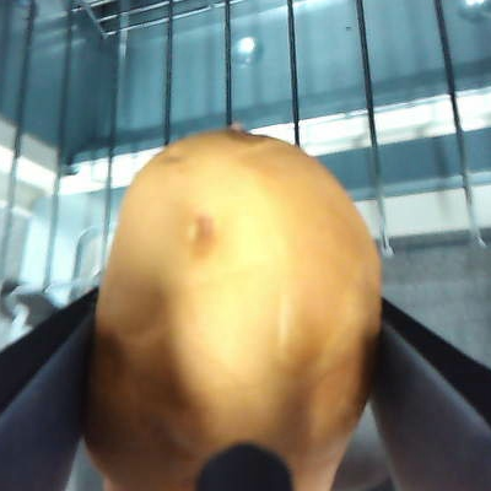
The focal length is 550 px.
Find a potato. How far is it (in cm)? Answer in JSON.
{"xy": [237, 319], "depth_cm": 9.0}
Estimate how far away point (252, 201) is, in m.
0.096
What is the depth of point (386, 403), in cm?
11.4
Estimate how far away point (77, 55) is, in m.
0.249
